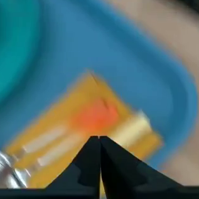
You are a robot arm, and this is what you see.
| depth at point x=107, y=24 | 23.8 centimeters |
| depth at the napkin @ x=89, y=117 | 22.7 centimeters |
| depth at point x=172, y=62 | 22.4 centimeters |
| depth at point x=94, y=125 | 22.5 centimeters |
